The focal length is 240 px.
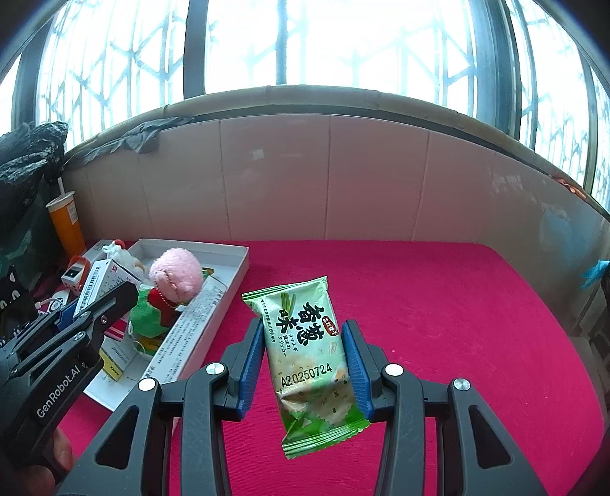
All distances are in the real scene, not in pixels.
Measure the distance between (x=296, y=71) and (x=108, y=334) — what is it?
0.633 metres

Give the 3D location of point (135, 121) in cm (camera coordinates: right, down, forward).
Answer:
(-35.0, -30.0, 33.1)

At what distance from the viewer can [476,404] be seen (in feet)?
0.164

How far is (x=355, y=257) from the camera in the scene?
0.417 m

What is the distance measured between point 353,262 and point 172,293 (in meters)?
0.297

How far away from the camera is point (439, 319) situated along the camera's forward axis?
11.22 inches

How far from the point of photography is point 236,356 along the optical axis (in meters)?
0.086

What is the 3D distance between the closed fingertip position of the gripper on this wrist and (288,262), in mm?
282

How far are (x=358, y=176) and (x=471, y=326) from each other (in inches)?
12.55

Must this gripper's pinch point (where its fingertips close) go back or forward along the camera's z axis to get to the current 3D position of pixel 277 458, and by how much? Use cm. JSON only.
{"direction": "forward", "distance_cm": 2.4}

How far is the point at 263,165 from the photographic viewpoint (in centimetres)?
39.0

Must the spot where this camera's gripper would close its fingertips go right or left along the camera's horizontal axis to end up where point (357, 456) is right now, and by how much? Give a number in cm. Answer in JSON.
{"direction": "right", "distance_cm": 4.9}

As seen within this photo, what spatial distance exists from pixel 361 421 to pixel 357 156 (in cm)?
39.9

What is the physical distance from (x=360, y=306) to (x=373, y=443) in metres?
0.188

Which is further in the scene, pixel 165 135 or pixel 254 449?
pixel 165 135

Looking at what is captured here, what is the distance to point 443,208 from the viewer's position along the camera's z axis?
42.9 cm

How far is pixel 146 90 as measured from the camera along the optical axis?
0.439 metres

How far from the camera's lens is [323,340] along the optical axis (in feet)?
0.355

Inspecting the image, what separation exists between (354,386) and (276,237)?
0.403 m

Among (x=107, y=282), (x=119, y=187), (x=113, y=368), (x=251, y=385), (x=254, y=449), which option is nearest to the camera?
(x=251, y=385)

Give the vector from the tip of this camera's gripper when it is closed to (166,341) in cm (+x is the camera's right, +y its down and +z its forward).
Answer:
(-12.7, 3.6, 5.5)

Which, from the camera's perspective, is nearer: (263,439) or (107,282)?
(107,282)

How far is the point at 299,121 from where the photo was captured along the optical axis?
347mm

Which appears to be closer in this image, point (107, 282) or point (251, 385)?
point (251, 385)

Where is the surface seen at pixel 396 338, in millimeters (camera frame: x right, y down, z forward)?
(119, 94, 267)

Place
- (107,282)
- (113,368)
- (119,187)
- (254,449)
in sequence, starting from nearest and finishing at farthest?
(107,282) < (254,449) < (113,368) < (119,187)

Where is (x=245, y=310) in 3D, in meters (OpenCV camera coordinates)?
(-0.076, 0.065, 0.310)
